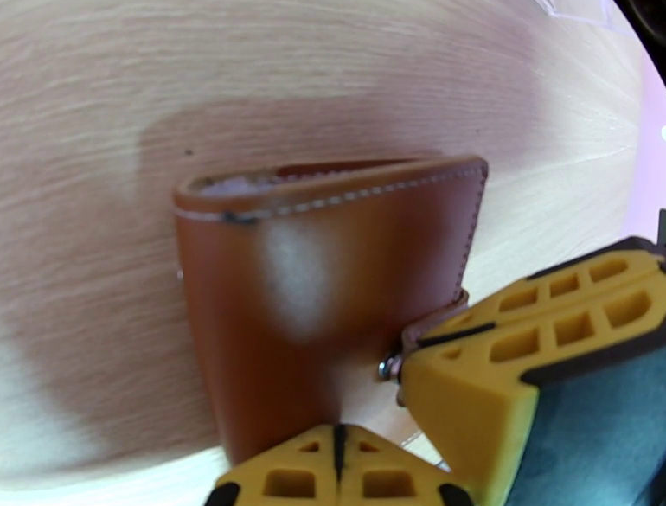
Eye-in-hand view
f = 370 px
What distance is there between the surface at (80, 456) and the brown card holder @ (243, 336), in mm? About 60 mm, straight-line.
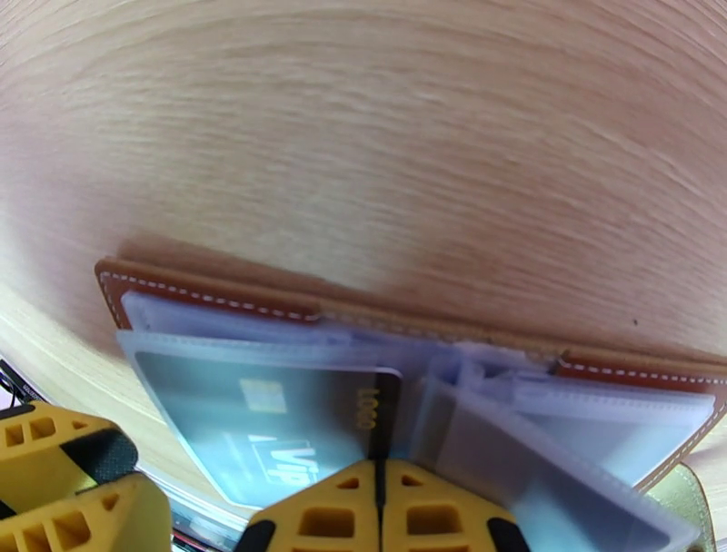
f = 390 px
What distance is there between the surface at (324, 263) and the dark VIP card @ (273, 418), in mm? About 38 mm, straight-line.
